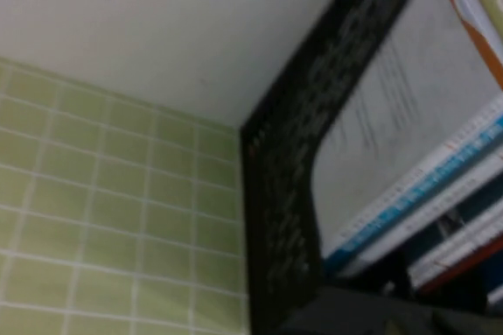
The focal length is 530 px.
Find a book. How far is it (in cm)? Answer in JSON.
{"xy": [416, 122], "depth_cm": 33.9}
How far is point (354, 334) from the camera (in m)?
0.448
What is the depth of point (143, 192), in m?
0.497
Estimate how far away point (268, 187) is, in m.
0.507
